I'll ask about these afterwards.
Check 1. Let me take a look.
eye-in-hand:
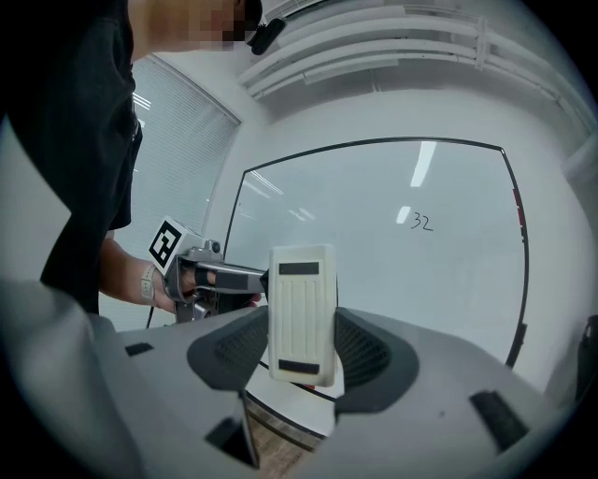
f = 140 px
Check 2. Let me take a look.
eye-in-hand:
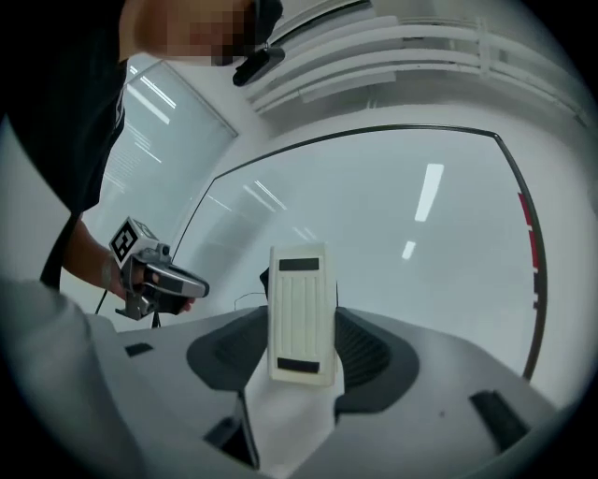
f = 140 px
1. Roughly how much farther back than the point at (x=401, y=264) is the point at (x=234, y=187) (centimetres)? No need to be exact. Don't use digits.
thirty-nine centimetres
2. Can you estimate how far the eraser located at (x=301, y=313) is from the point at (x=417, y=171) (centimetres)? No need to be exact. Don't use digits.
twenty-seven centimetres
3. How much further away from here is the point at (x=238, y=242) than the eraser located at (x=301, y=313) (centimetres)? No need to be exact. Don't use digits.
twenty-five centimetres
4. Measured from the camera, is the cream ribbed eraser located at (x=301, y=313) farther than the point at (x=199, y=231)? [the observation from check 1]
nope
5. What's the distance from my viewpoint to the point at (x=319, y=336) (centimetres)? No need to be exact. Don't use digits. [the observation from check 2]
nine centimetres
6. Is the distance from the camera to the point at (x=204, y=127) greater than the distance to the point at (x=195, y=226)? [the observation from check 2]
yep
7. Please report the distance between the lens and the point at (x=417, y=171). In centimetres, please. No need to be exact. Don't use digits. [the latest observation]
eighteen centimetres
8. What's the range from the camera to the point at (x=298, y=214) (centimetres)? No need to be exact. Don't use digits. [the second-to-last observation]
fifty-three centimetres
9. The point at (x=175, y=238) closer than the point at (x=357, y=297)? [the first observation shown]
yep
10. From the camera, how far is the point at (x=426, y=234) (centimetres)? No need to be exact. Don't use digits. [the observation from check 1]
thirty-one centimetres
